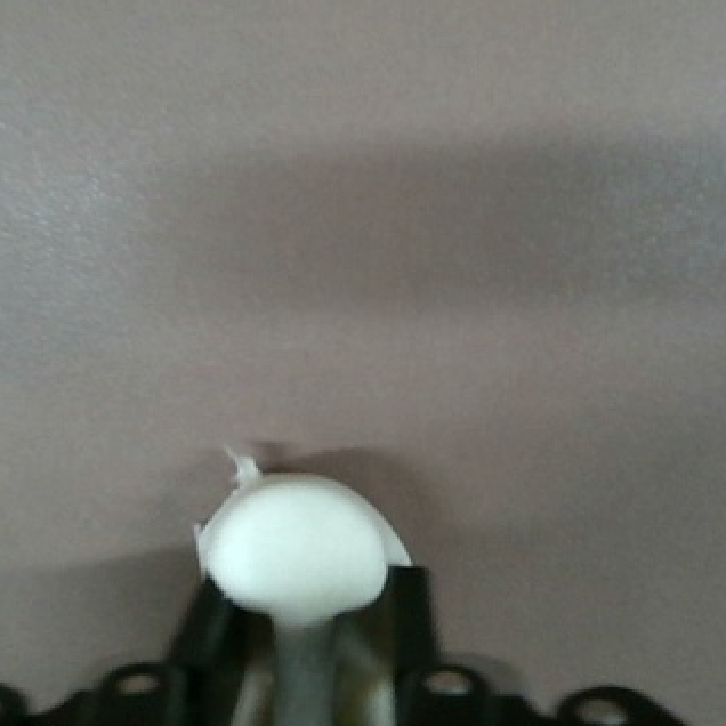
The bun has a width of 0.029 metres.
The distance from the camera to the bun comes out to 0.146 metres.
